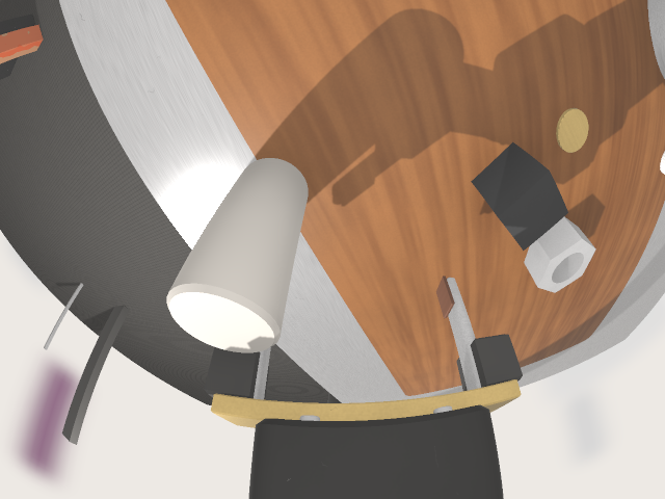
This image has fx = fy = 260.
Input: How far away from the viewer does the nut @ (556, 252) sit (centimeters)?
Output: 10.0 centimetres
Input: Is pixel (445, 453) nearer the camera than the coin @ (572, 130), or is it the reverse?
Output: pixel (445, 453)
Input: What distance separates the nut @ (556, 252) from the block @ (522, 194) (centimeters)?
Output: 5.9 centimetres
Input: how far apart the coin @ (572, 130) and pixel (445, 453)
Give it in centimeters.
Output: 13.2 centimetres
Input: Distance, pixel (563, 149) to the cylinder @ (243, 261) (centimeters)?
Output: 13.6 centimetres
